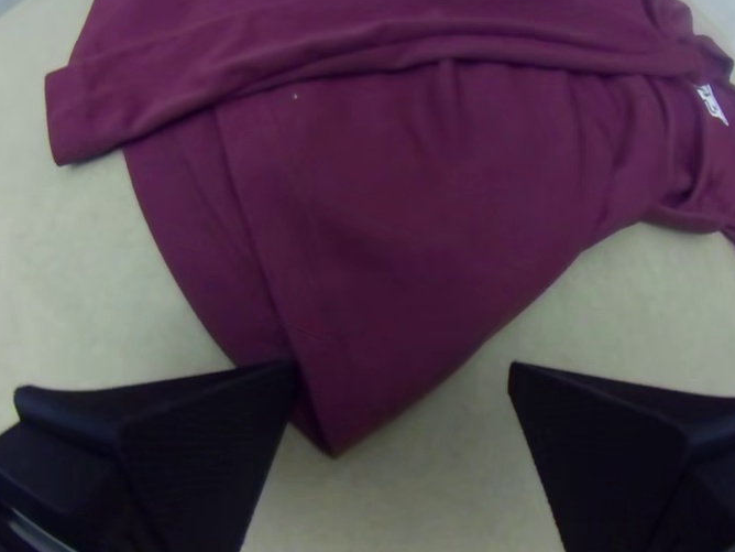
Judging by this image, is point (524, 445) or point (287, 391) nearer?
point (287, 391)

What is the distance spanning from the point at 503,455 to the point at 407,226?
92 mm

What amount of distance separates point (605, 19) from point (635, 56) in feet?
0.134

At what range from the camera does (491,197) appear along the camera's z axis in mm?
140

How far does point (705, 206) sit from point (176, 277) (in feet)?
0.956

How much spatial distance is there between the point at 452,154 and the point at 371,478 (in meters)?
0.125

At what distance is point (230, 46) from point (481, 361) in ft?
0.562

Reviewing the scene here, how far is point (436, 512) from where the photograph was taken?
0.374 feet

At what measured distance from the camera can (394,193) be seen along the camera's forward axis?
0.136 metres

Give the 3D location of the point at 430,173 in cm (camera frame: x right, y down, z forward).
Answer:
(2.4, -3.9, 14.1)

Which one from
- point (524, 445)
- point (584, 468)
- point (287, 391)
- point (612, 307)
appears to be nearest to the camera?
point (584, 468)

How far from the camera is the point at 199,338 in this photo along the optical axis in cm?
11.8

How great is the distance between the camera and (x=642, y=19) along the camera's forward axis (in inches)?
8.39

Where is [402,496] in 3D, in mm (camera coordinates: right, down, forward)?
(10, 75, 114)

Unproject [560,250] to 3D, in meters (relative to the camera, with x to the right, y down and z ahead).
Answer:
(0.078, -0.010, 0.140)

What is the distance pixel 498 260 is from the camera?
13.4 centimetres

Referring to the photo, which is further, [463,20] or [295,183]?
[463,20]

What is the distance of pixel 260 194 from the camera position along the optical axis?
0.131 m

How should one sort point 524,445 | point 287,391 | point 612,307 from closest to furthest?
point 287,391
point 524,445
point 612,307

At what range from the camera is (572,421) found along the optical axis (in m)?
0.066

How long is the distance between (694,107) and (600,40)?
0.342ft

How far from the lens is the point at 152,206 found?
12.5 centimetres

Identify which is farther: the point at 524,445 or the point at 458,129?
the point at 458,129
